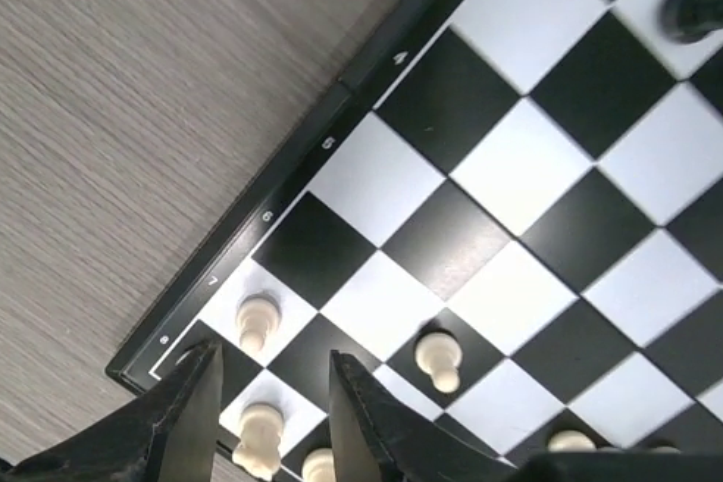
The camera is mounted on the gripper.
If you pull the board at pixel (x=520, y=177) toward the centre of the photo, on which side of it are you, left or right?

left

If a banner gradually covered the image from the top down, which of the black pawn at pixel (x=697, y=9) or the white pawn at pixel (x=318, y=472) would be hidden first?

the black pawn

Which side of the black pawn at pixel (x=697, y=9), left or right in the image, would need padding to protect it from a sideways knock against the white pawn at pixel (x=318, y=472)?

left

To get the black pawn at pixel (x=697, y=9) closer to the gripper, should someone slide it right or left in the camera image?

left

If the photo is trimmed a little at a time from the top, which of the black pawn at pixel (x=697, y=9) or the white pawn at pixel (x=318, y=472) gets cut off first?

the black pawn

